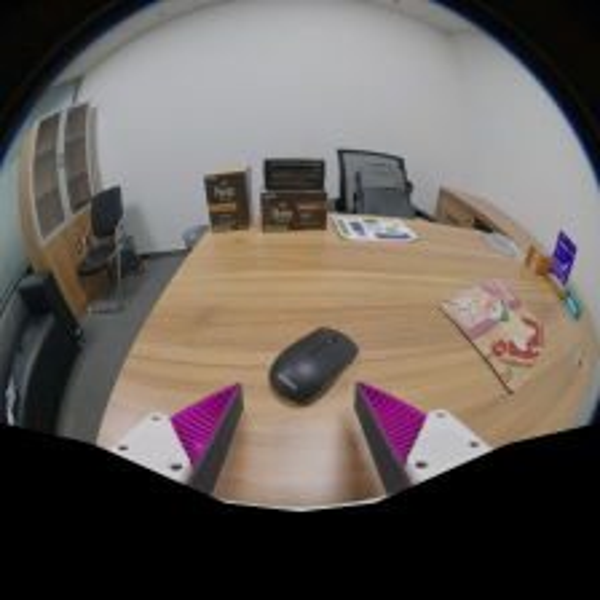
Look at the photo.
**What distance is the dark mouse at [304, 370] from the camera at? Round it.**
approximately 22 centimeters

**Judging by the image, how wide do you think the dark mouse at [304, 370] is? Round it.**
approximately 6 centimeters

